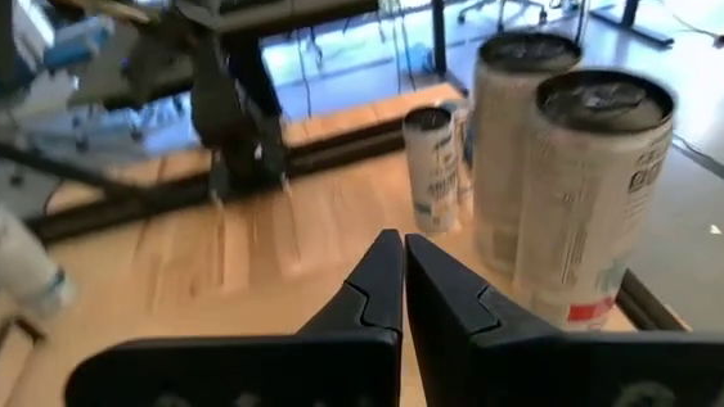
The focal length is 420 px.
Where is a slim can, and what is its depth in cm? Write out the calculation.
Pixel: (428, 122)
Opposite edges: (409, 171), (455, 167)
Span in the image = √((455 − 409)² + (171 − 167)²) = 46 px
Physical span ≈ 5.3 cm
Depth = focal length × physical span ÷ span in the image = 420 × 5.3 ÷ 46 = 48.4 cm
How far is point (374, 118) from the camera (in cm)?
78.4
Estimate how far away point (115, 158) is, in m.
2.462
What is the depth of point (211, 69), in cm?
57.0
